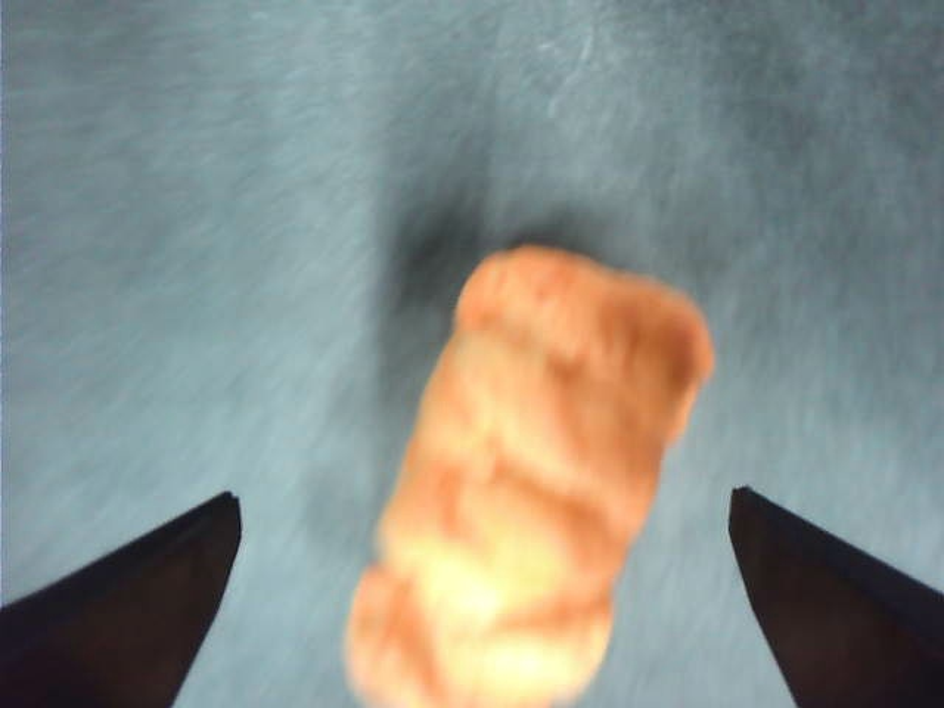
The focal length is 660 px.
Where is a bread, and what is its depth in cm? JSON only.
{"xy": [571, 369], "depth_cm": 12.5}
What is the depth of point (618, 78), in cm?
16.5
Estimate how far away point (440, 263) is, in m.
0.174
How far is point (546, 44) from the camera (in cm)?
16.7
